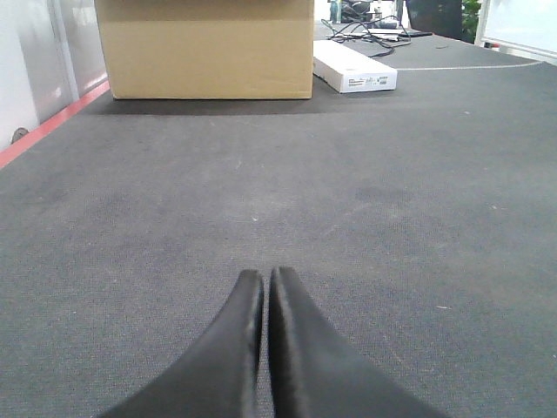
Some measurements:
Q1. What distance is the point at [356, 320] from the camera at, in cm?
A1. 33.9 centimeters

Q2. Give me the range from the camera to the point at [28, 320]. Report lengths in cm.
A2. 34.5 centimeters

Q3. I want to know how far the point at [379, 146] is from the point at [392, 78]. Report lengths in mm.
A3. 404 millimeters

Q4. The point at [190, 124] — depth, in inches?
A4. 32.0 inches

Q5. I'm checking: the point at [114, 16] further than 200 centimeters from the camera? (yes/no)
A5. no

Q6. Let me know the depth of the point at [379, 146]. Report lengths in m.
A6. 0.693 meters

